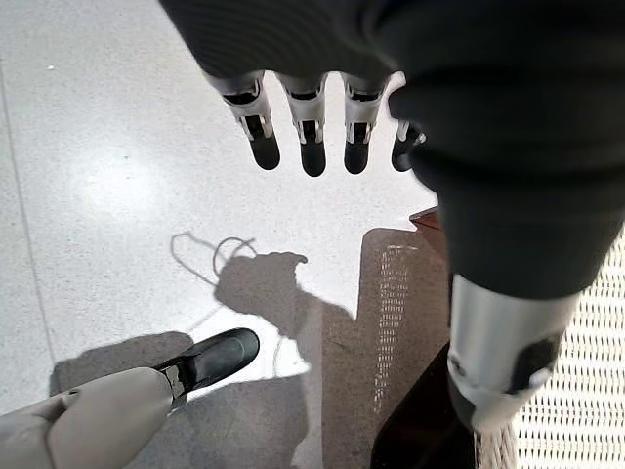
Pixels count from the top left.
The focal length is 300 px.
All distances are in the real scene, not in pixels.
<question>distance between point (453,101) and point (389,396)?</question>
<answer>58.1 centimetres</answer>
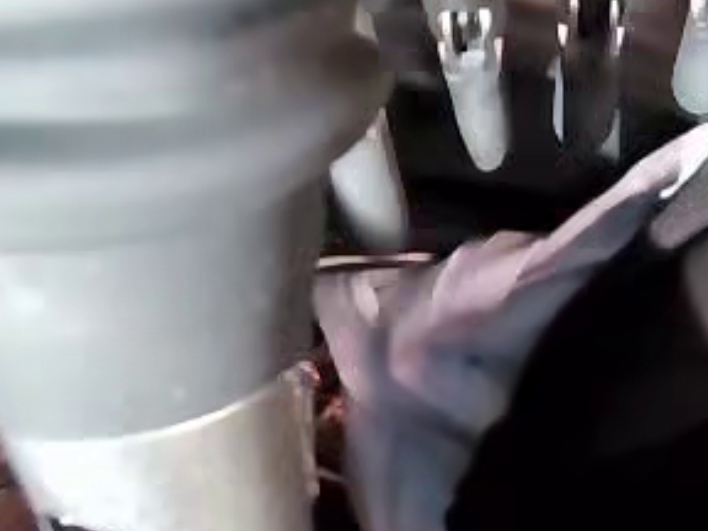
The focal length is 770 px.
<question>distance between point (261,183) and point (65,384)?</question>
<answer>2.4 centimetres</answer>
